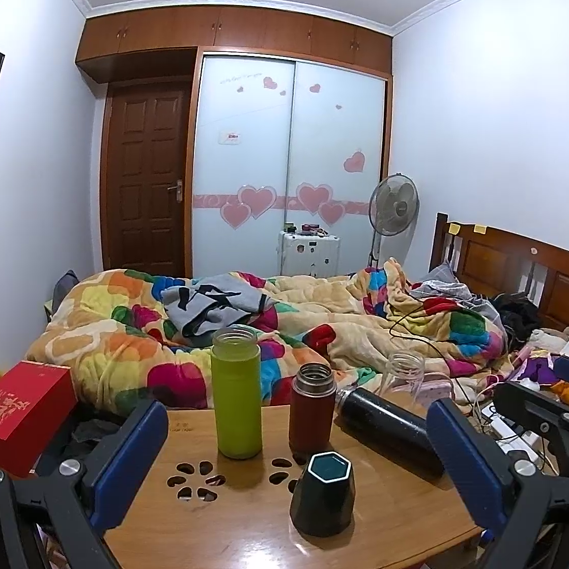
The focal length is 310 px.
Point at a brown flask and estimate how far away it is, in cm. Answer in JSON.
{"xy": [312, 408], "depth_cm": 38.9}
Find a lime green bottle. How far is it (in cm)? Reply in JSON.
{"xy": [237, 393], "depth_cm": 36.1}
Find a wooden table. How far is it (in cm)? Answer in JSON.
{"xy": [247, 553], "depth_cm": 25.8}
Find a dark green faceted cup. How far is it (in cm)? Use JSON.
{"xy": [322, 493], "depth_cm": 27.2}
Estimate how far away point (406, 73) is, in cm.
181.5
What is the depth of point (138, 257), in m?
2.662
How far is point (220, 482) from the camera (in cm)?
35.6
